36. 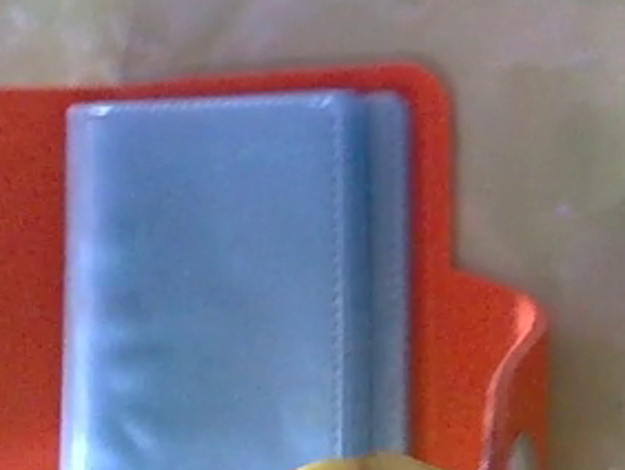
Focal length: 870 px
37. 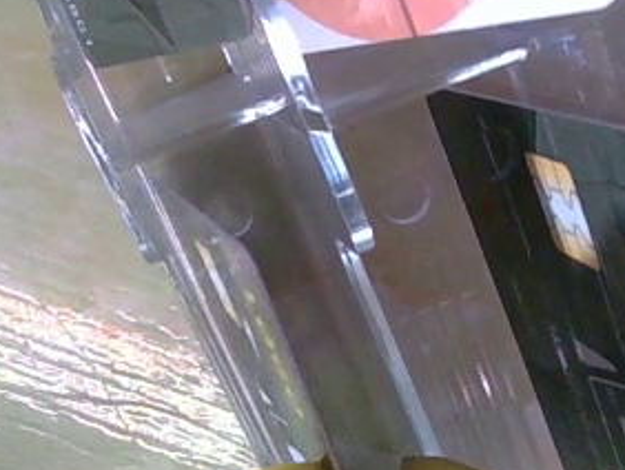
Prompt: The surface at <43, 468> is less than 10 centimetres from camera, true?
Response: no

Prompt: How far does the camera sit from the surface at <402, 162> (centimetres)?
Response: about 12.9 centimetres

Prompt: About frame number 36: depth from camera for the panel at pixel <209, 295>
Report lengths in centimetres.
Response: about 13.4 centimetres

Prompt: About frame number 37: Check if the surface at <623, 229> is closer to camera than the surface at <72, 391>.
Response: yes

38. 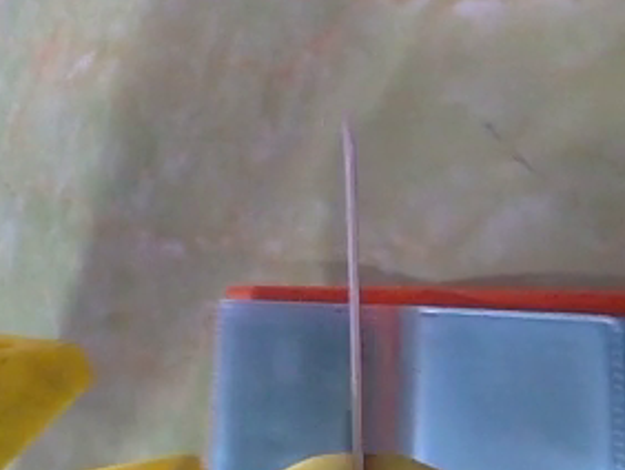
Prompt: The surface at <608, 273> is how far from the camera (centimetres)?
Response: about 17.5 centimetres

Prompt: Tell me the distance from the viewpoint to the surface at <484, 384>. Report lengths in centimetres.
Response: about 18.6 centimetres

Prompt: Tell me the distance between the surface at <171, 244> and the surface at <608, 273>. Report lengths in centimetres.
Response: about 17.9 centimetres

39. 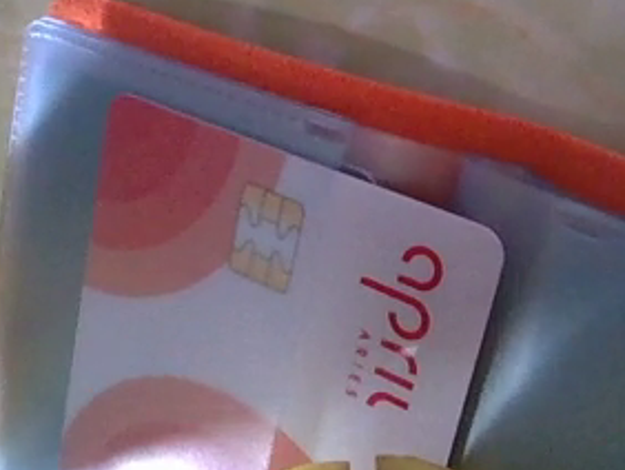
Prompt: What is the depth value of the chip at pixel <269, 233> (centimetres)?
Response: about 10.5 centimetres

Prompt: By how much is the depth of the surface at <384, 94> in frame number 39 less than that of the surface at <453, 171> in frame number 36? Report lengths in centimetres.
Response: 3.0 centimetres

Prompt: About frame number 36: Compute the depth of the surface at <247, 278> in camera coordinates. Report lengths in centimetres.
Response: about 13.1 centimetres

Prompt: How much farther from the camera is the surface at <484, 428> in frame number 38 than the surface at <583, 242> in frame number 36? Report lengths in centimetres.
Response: 6.9 centimetres

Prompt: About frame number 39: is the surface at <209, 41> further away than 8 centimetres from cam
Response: yes

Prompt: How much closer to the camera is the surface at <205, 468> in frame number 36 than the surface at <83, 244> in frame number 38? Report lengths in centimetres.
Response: 24.0 centimetres

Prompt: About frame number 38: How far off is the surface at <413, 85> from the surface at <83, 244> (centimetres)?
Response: about 20.2 centimetres

